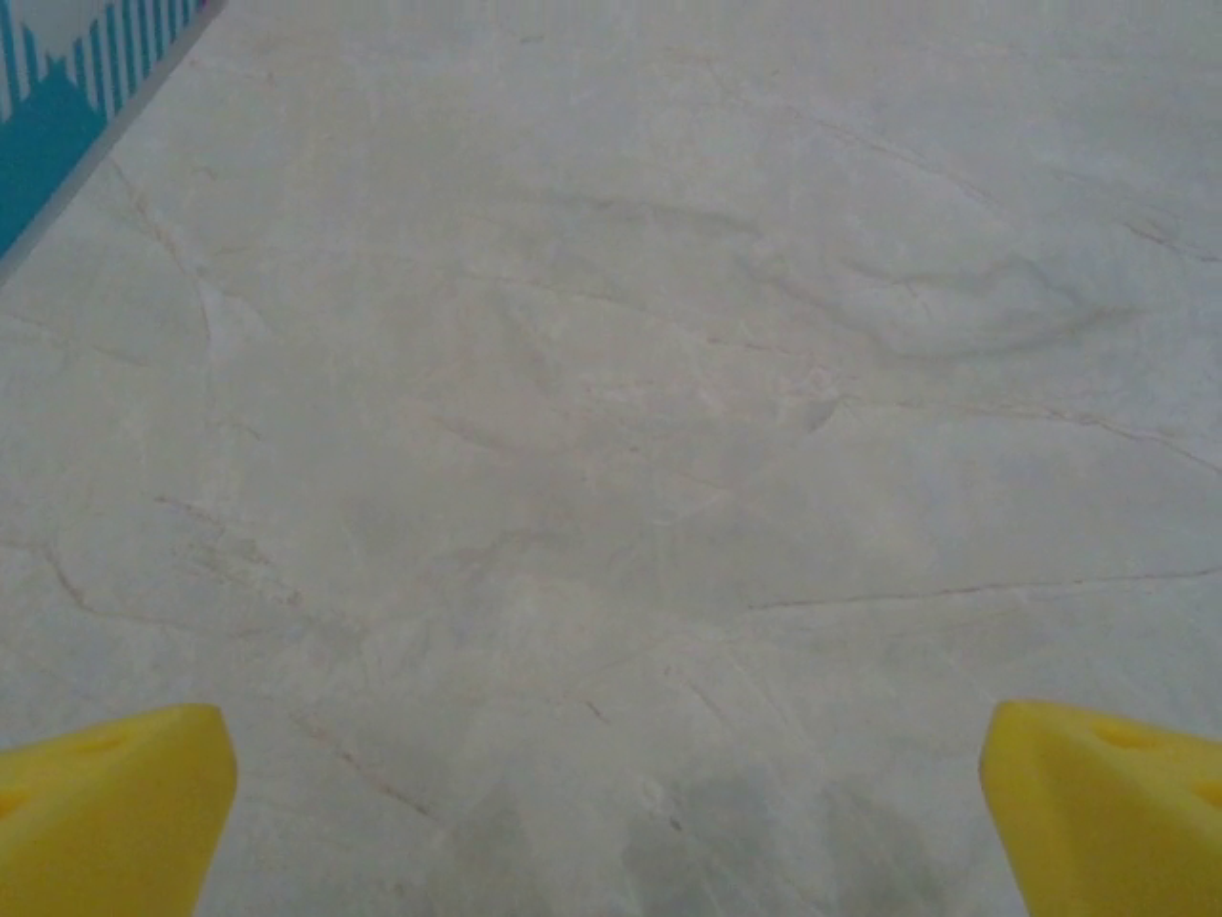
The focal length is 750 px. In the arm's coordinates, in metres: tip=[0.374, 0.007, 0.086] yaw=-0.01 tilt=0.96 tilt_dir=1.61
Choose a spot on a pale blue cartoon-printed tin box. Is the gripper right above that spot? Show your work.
Pale blue cartoon-printed tin box: pixel (83, 62)
Going straight down, the gripper lands at: (632, 795)
Gap right in the image ≈ -0.231 m
Gap up in the image ≈ 0.299 m
Image right, in the arm's axes = (cos(yaw), sin(yaw)) = (cos(-0.01), sin(-0.01)) = (1.000, -0.010)
Image up, in the arm's axes = (-sin(yaw), cos(yaw)) = (0.010, 1.000)
Move = gap right × image right + gap up × image up = -0.231 × (1.000, -0.010) + 0.299 × (0.010, 1.000) = (-0.228, 0.301) m
Target = tip + move = (0.374, 0.007) + (-0.228, 0.301) = (0.146, 0.308) m
Distance to move = √((-0.228)² + 0.301²) = 0.378 m
Lined up (within 0.02 m)? 0.378 ≥ 0.02, so no
